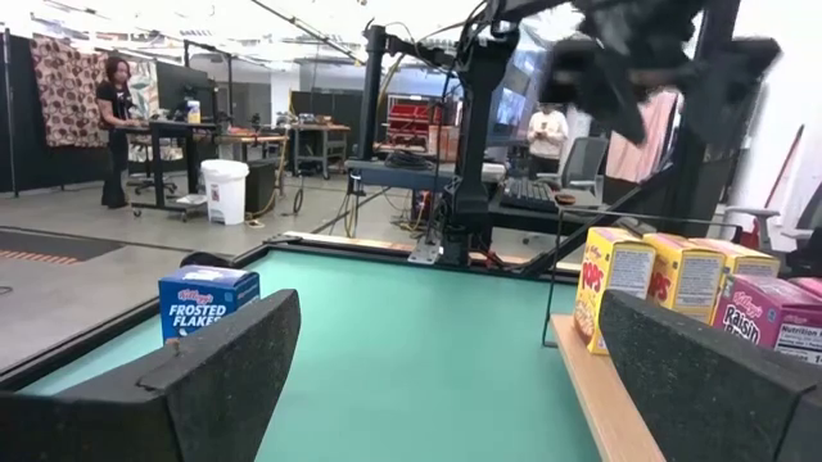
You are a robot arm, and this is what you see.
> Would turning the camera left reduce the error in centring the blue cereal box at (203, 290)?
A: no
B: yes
B
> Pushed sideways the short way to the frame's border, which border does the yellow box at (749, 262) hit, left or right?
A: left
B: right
B
